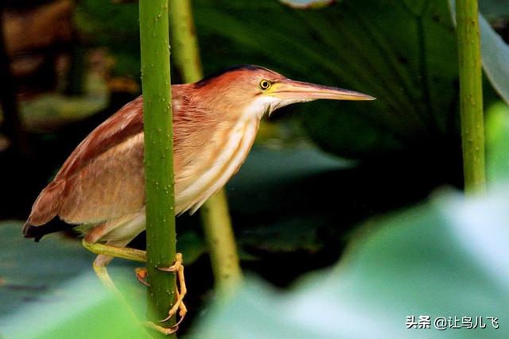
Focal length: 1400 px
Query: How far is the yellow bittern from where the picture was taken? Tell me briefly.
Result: Looks like 0.962 metres.
